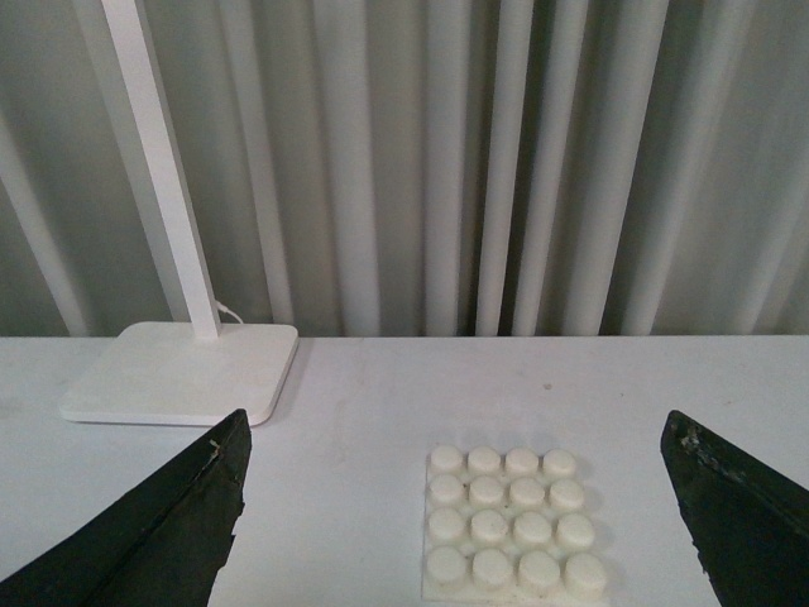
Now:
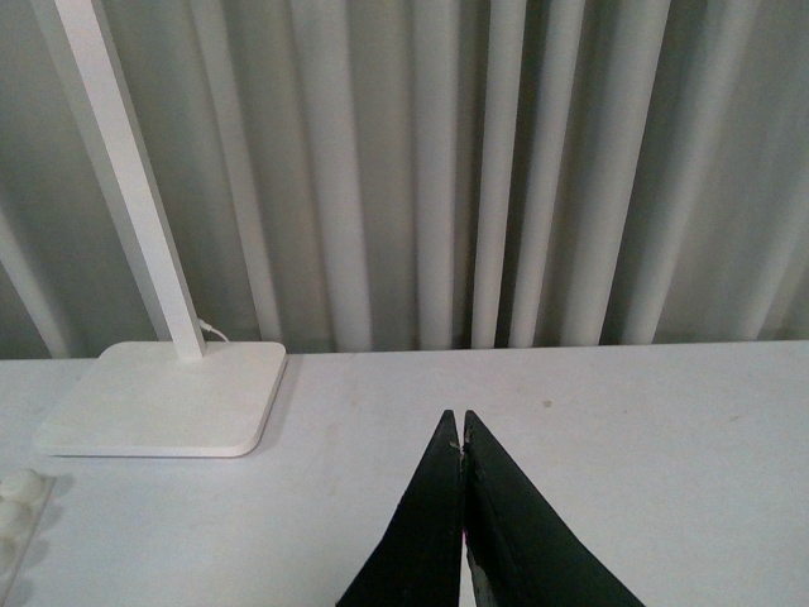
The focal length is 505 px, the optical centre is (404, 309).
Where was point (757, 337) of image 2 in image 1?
[752, 331]
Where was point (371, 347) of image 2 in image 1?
[378, 332]
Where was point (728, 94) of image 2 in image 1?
[723, 95]
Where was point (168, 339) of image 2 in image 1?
[186, 320]
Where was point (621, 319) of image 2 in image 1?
[619, 311]
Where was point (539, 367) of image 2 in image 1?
[540, 354]
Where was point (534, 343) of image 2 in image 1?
[536, 332]
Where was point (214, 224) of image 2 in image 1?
[232, 212]
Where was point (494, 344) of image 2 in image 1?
[498, 332]
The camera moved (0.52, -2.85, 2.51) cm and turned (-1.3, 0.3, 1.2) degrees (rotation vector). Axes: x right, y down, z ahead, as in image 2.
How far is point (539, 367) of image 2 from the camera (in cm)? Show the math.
Match in image 1: (540, 354)
Lens distortion: small
With the camera's turn undone = (540, 354) rotated by (1.3, -0.3, -1.2) degrees = (538, 340)
Parallax in y = 340 − 367 = -27 px
Pixels from centre = 340 − 309 = 31 px
Depth = (focal length × move down − pixels from centre × move ahead) ÷ parallax = (505 × (-2.85) − 31 × 2.51) ÷ (-27) = (-1439.25 − 77.81) ÷ (-27) = -1517.06 ÷ (-27) = 56.2 cm
